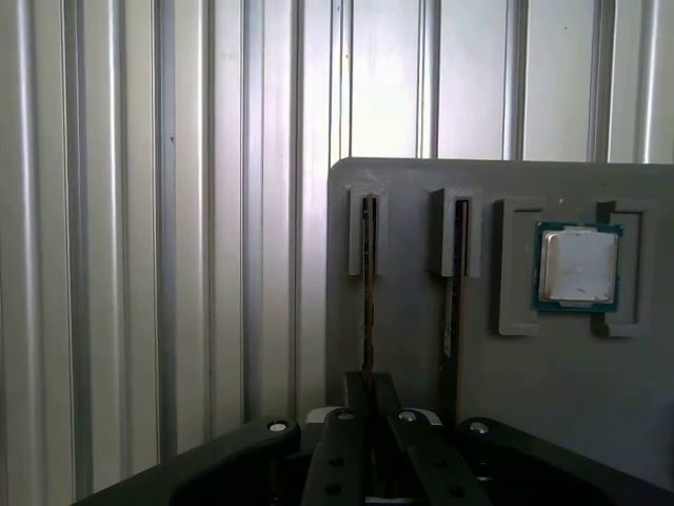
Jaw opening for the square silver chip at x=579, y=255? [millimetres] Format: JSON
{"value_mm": 33}

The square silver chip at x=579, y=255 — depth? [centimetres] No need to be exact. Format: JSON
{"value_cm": 17}

